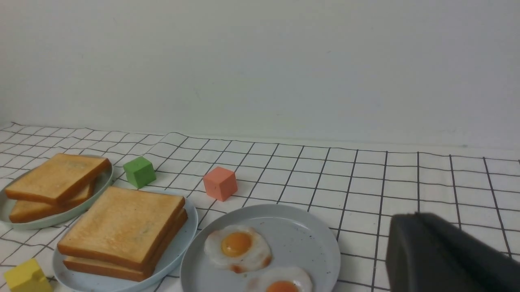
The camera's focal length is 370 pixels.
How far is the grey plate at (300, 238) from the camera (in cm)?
45.1
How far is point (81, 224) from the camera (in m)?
0.48
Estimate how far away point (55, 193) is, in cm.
56.4
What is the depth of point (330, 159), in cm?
61.7
